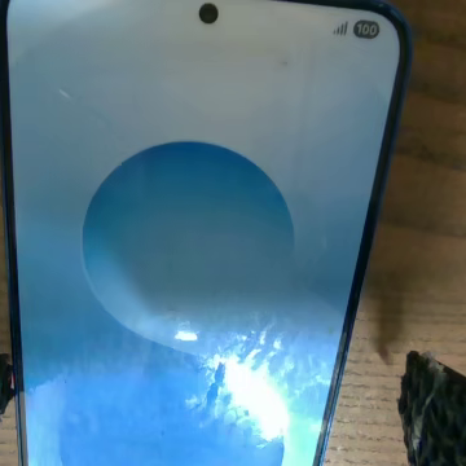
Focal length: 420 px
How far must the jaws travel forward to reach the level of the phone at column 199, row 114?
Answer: I'd say 1.0 cm.
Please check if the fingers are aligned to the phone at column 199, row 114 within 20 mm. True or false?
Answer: false
